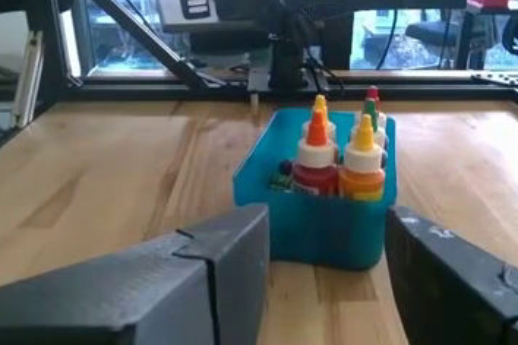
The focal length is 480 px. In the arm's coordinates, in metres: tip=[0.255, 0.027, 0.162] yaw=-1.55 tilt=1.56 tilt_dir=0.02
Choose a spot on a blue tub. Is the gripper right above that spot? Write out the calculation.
Blue tub: at (327, 230)
Where the gripper would land: below the image
Offset right in the image ≈ 0.015 m
Offset up in the image ≈ 0.213 m
Image right, in the arm's axes = (cos(yaw), sin(yaw)) = (cos(-1.55), sin(-1.55)) = (0.021, -1.000)
Image up, in the arm's axes = (-sin(yaw), cos(yaw)) = (1.000, 0.021)
Move = offset right × image right + offset up × image up = 0.015 × (0.021, -1.000) + 0.213 × (1.000, 0.021) = (0.213, -0.011) m
Target = tip + move = (0.255, 0.027) + (0.213, -0.011) = (0.468, 0.016) m
Length of the move = √(0.213² + (-0.011)²) = 0.213 m
Lined up (within 0.02 m)? 0.213 ≥ 0.02, so no
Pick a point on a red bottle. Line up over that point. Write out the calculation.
Red bottle: at (313, 168)
Where the gripper would land: below the image
Offset right in the image ≈ 0.007 m
Offset up in the image ≈ 0.226 m
Image right, in the arm's axes = (cos(yaw), sin(yaw)) = (cos(-1.55), sin(-1.55)) = (0.021, -1.000)
Image up, in the arm's axes = (-sin(yaw), cos(yaw)) = (1.000, 0.021)
Move = offset right × image right + offset up × image up = 0.007 × (0.021, -1.000) + 0.226 × (1.000, 0.021) = (0.226, -0.002) m
Target = tip + move = (0.255, 0.027) + (0.226, -0.002) = (0.481, 0.025) m
Length of the move = √(0.226² + (-0.002)²) = 0.226 m
Already lined up (within 0.02 m)? 0.226 ≥ 0.02, so no
